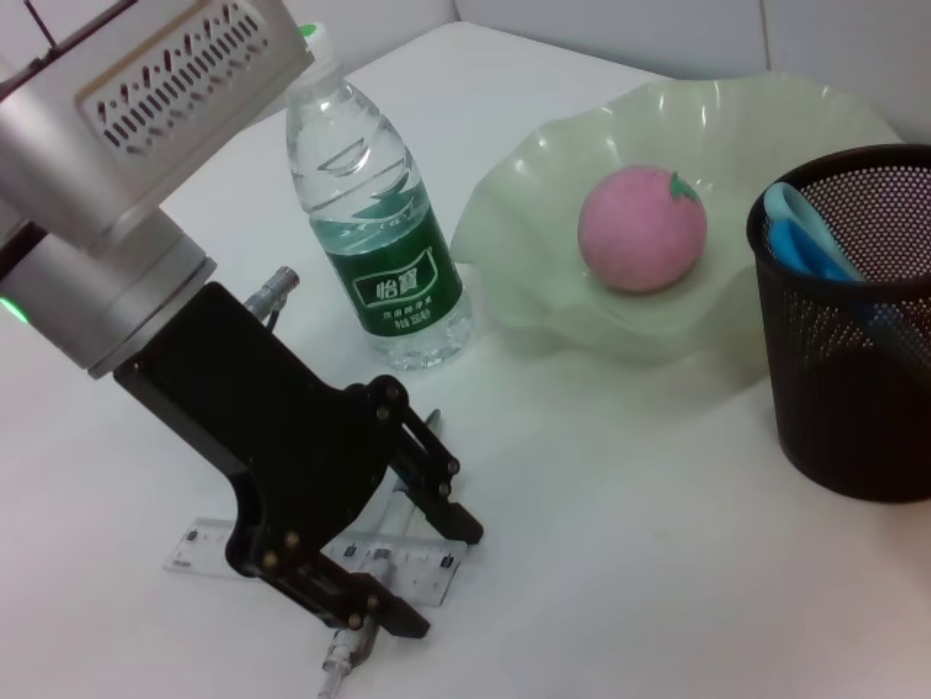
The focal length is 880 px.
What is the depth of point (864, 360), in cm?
28.9
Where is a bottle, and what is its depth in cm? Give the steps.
Location: (381, 235)
Edges: (310, 223), (418, 172)
Size in the image = √((418 - 310)² + (223 - 172)²) = 119 px
True size ≈ 5.7 cm
Distance = focal length × true size / size in the image = 880 × 5.7 / 119 = 42.2 cm
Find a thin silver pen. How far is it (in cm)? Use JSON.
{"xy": [345, 663], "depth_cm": 33.7}
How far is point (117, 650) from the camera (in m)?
0.385
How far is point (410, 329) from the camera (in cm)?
44.8
